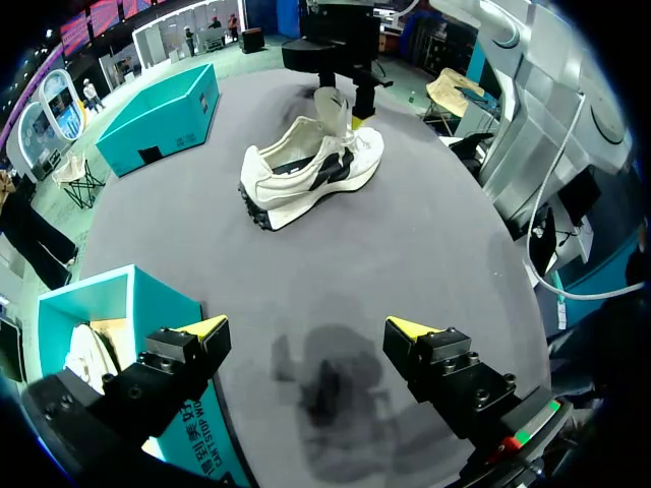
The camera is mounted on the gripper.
Input: is the point at column 291, row 166 behind the sneaker at column 305, row 174 depth-wise
A. Yes
B. No
Output: A.
Input: quick check: the point at column 420, row 288 or the point at column 406, row 108 closer to cam?
A. the point at column 406, row 108
B. the point at column 420, row 288
Output: B.
Input: Tell me the distance between the camera and the point at column 385, row 202.
A. 82 millimetres
B. 171 millimetres
C. 356 millimetres
Output: C.
Input: The point at column 349, row 367 — depth?
A. 146 millimetres
B. 375 millimetres
C. 234 millimetres
D. 91 millimetres
Output: C.
Input: is the point at column 176, row 133 further away than 300 millimetres from cam
A. Yes
B. No
Output: A.
Input: What distance separates the point at column 163, row 186 from the camera?
A. 369 millimetres
B. 1016 millimetres
C. 612 millimetres
D. 222 millimetres
Output: A.
